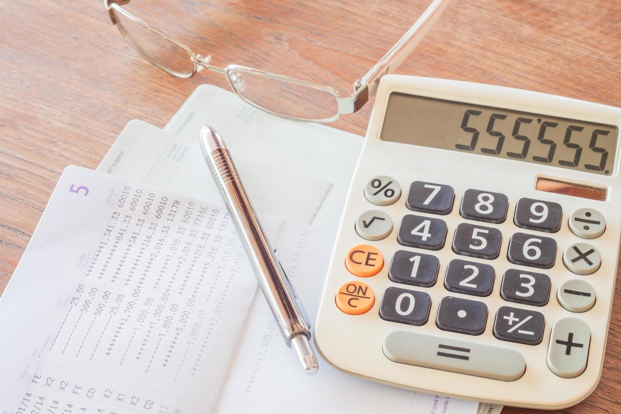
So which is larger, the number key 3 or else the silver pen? the silver pen
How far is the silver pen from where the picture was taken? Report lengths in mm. 415 mm
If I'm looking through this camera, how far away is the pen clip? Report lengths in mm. 407 mm
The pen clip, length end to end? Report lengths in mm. 40 mm
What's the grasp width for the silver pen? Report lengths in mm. 11 mm
